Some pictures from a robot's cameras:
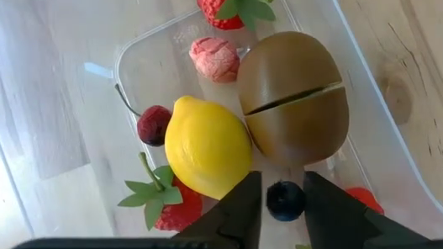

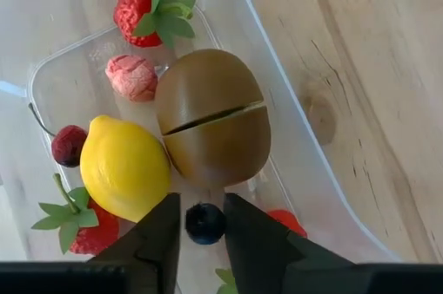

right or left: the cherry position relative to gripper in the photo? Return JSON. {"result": "left"}
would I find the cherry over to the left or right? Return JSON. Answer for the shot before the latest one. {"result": "left"}
